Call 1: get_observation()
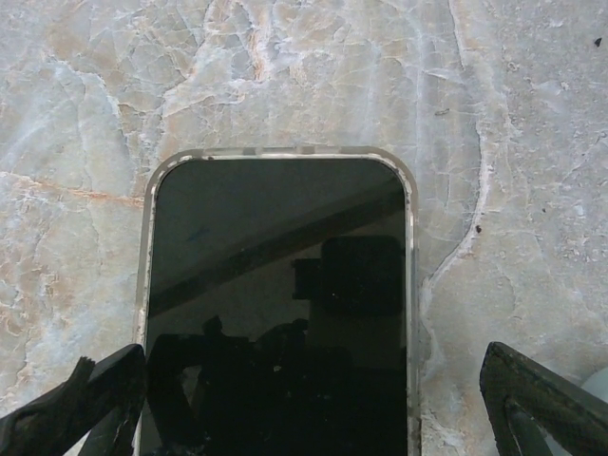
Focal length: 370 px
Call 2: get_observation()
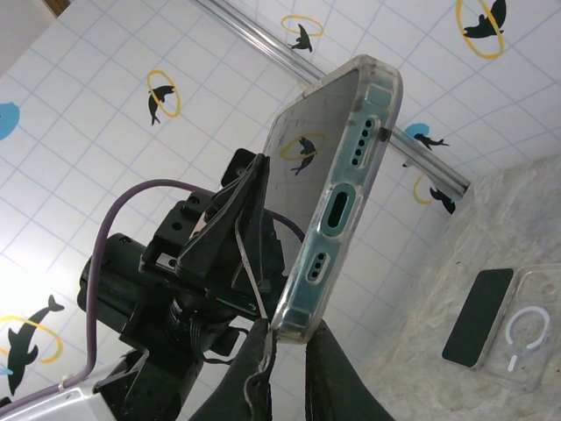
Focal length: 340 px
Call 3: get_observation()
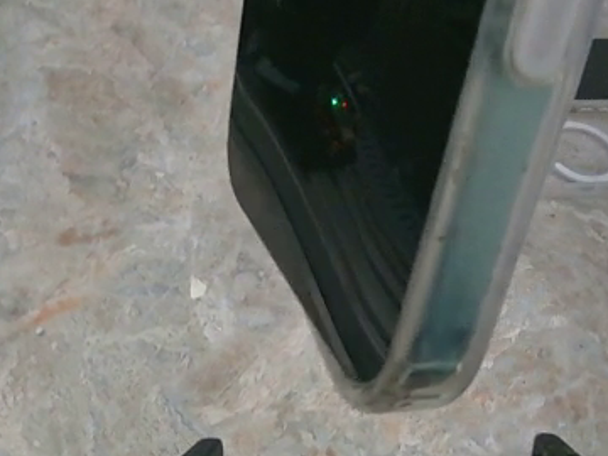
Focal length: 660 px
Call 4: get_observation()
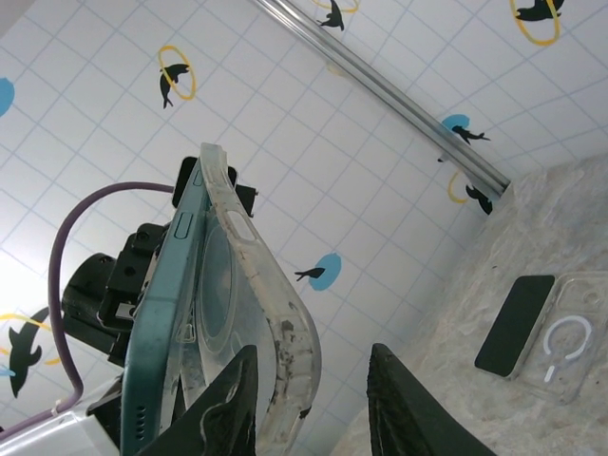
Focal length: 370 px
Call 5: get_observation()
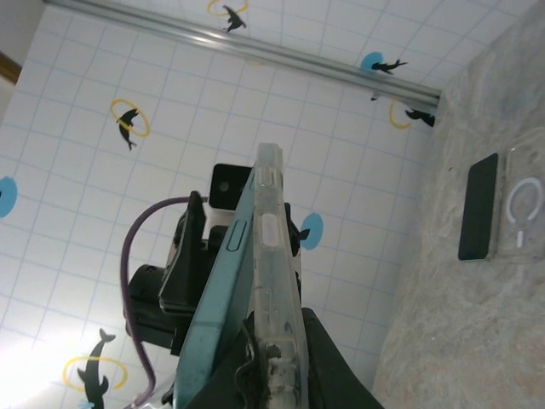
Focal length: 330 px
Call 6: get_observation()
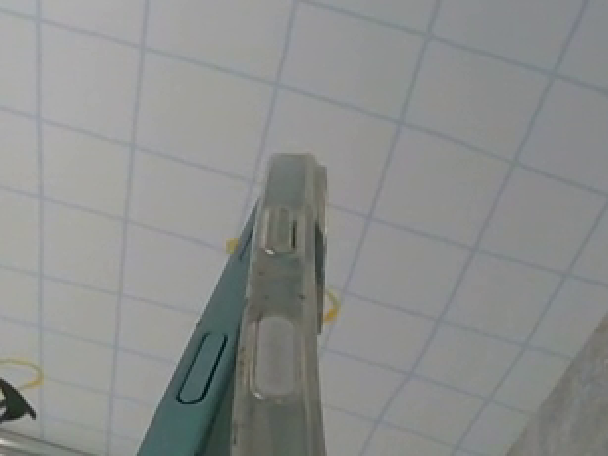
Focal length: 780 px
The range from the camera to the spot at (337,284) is 62 cm.
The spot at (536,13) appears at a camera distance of 47 cm.
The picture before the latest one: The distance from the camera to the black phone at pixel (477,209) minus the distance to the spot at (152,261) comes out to -28 cm.
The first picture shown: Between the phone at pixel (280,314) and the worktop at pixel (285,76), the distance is 7 cm.
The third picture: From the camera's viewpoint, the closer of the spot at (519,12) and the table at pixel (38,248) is the spot at (519,12).
